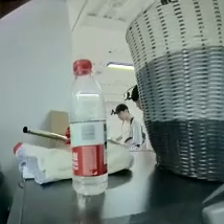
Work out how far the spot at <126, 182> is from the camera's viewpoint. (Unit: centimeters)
32.3cm
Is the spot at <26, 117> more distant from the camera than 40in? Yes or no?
yes
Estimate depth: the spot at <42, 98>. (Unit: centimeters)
142.2cm
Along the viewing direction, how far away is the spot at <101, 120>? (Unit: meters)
0.261m
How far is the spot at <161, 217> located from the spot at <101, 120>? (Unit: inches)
6.6in
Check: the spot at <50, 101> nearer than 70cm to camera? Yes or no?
no
